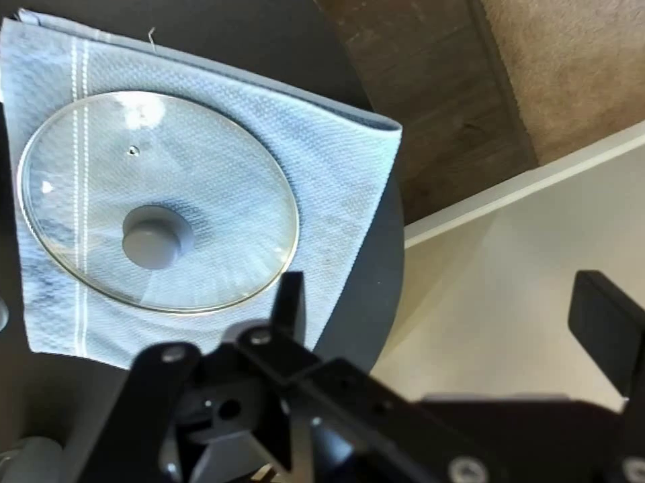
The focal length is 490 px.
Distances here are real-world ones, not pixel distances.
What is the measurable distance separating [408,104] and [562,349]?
28.53 inches

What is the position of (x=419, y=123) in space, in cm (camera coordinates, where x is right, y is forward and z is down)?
(26.6, 133.5, -32.2)

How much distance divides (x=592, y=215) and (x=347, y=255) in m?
0.887

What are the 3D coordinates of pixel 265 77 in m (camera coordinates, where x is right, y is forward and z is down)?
(-0.049, 0.434, -0.143)

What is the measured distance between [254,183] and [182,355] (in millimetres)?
386

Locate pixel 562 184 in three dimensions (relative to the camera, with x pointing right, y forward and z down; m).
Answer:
(0.655, 1.312, -0.157)

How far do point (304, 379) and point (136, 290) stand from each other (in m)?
0.517

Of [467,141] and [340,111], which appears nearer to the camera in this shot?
[340,111]

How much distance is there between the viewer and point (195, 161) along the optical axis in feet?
1.540

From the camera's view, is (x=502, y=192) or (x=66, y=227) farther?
(x=502, y=192)

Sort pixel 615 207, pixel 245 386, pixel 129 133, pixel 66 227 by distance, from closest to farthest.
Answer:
pixel 245 386 < pixel 129 133 < pixel 66 227 < pixel 615 207

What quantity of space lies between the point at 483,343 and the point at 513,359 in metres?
0.080

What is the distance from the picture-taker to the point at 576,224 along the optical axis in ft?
3.830

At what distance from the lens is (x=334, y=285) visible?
566 mm

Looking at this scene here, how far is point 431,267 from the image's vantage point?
131.8 centimetres

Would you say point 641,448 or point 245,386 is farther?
point 245,386

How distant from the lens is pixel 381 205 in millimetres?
509

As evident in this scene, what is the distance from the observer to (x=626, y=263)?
100.2cm

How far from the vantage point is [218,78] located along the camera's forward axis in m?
0.425

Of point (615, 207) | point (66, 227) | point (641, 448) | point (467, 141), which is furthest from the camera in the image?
point (467, 141)

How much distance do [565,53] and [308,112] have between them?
111.5 cm

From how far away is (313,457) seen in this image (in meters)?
0.100

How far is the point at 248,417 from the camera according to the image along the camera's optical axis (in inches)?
4.60
